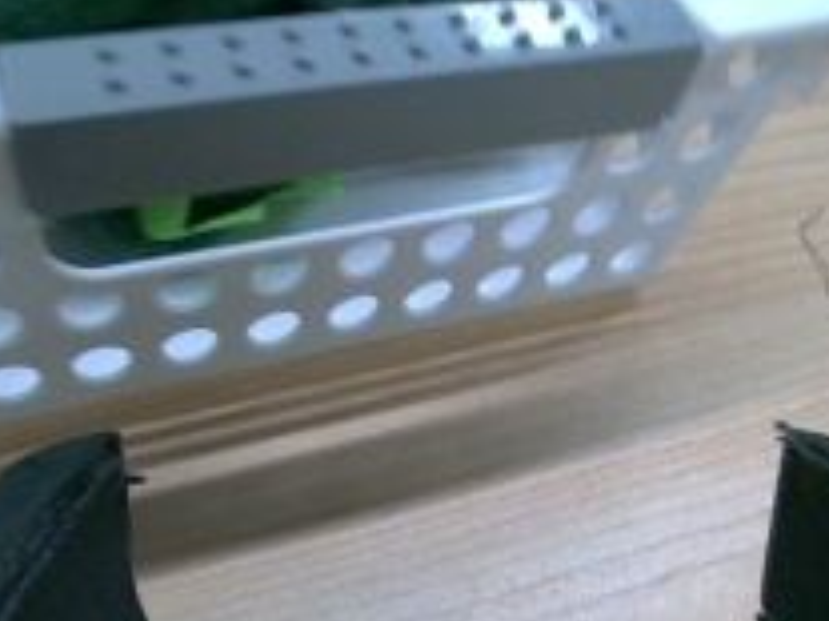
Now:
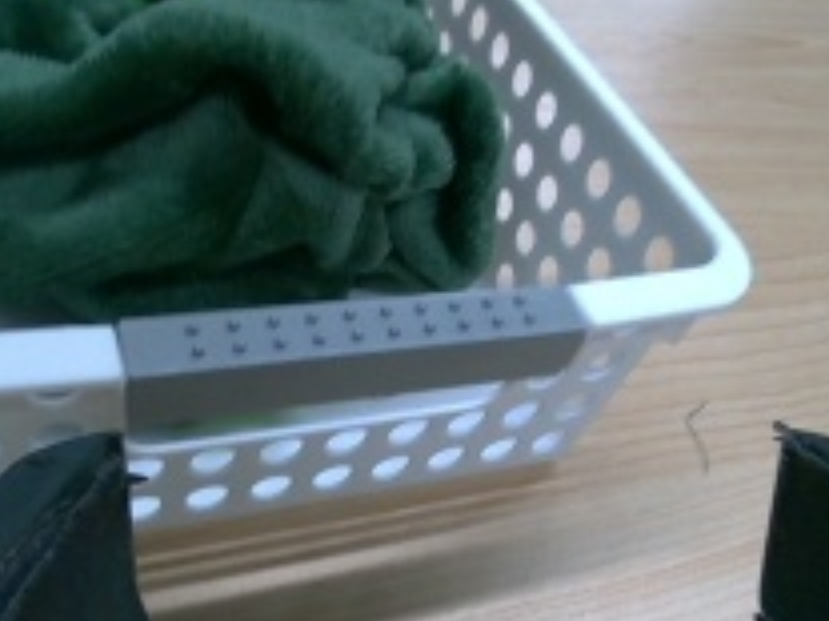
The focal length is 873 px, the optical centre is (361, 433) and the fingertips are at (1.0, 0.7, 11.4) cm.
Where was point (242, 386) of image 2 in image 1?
[192, 141]
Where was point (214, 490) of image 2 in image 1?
[197, 335]
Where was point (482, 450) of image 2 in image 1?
[547, 271]
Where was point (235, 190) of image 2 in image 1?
out of view
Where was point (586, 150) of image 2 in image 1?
out of view
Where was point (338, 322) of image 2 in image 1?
[333, 40]
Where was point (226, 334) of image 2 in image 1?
[161, 60]
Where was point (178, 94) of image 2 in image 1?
out of view
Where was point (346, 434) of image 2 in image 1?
[365, 247]
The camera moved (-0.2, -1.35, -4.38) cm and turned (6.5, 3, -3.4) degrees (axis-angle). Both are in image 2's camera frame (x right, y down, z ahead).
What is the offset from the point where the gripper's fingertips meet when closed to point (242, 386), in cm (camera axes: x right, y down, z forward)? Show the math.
In image 1: (192, 141)
Lens distortion: small
With the camera's turn undone = (192, 141) rotated by (-6.5, -3, 3.4) degrees = (165, 234)
Parallax in y = 234 - 386 = -152 px
Pixels from centre = 234 - 433 = -199 px
Depth = (focal length * move down - pixels from centre * move ahead) / parallax = (873 * (-1.35) - (-199) * (-4.38)) / (-152) = (-1178.55 - 871.62) / (-152) = -2050.17 / (-152) = 13.5 cm
Right of the camera = (x - centre x) * depth / focal length = (242 - 361) * 13.5 / 873 = -1.8 cm
Down from the camera = (y - centre y) * depth / focal length = (386 - 433) * 13.5 / 873 = -0.7 cm
From the fingertips = (right, down, depth) - fingertips = (-1.8, -0.7, 13.5) - (1.0, 0.7, 11.4) = (-2.8, -1.4, 2.1) cm
Between the fingers? no
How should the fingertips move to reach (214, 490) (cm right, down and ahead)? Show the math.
In image 1: (197, 335)
Lens distortion: small
With the camera's turn undone = (197, 335) rotated by (-6.5, -3, 3.4) degrees = (154, 423)
Parallax in y = 423 - 490 = -67 px
Pixels from centre = 423 - 433 = -10 px
Depth = (focal length * move down - pixels from centre * move ahead) / parallax = (873 * (-1.35) - (-10) * (-4.38)) / (-67) = (-1178.55 - 43.8) / (-67) = -1222.35 / (-67) = 18.2 cm
Right of the camera = (x - centre x) * depth / focal length = (214 - 361) * 18.2 / 873 = -3.1 cm
Down from the camera = (y - centre y) * depth / focal length = (490 - 433) * 18.2 / 873 = 1.2 cm
From the fingertips = (right, down, depth) - fingertips = (-3.1, 1.2, 18.2) - (1.0, 0.7, 11.4) = (-4.1, 0.5, 6.8) cm
Between the fingers? no
